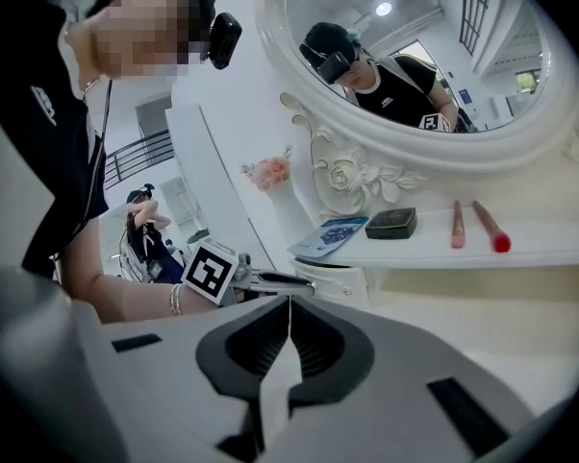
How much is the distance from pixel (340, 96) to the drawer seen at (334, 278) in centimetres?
31.8 cm.
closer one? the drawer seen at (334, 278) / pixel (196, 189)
The drawer seen at (334, 278).
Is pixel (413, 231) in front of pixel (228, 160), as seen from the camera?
Yes.
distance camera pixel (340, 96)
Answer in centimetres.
19.2 cm.
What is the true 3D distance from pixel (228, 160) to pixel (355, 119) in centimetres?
81.7 cm.
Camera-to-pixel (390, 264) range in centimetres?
14.3 cm.
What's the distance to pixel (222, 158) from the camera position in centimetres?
84.3 cm.
